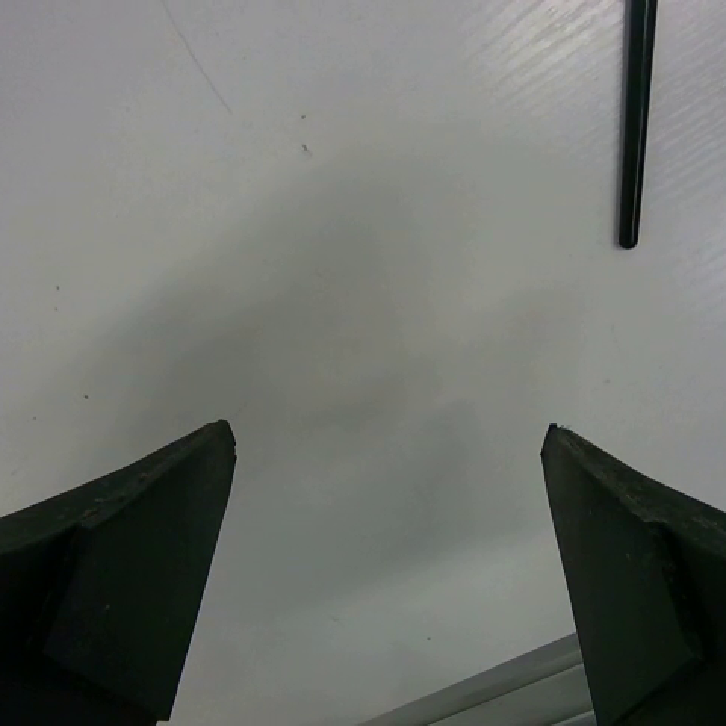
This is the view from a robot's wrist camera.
To center the gripper on the thin stick @ (634, 121), go left or right? Tell me briefly.
Answer: I'm going with right.
How far must you still advance to be level with the thin stick @ (634, 121), in m? Tell me briefly.
Answer: 0.077 m more.
